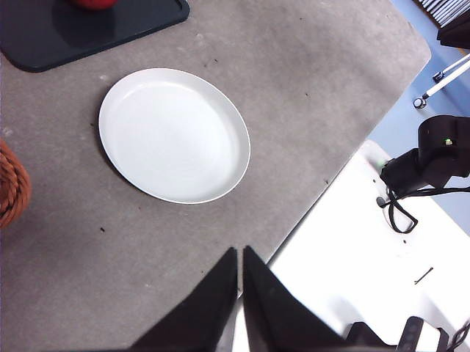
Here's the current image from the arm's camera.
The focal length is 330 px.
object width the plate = 189 mm
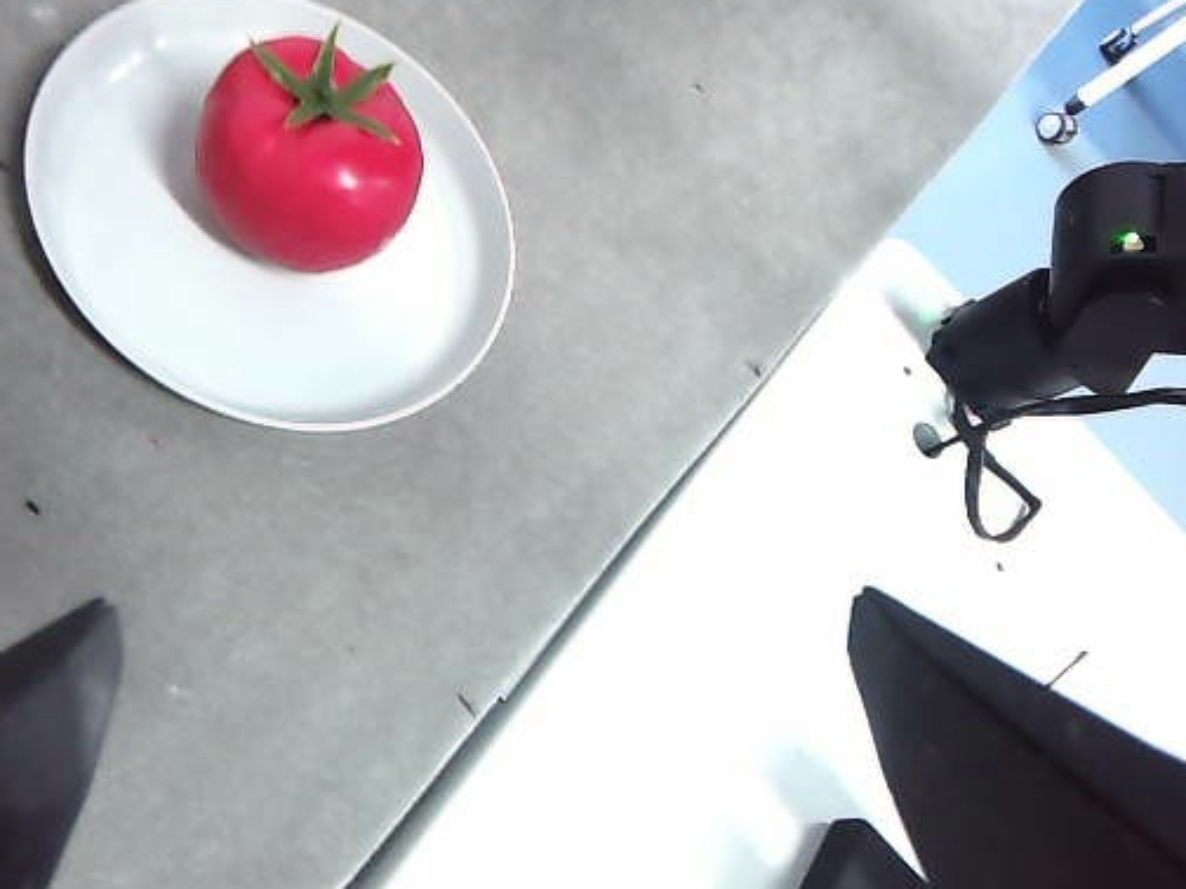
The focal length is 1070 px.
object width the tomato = 75 mm
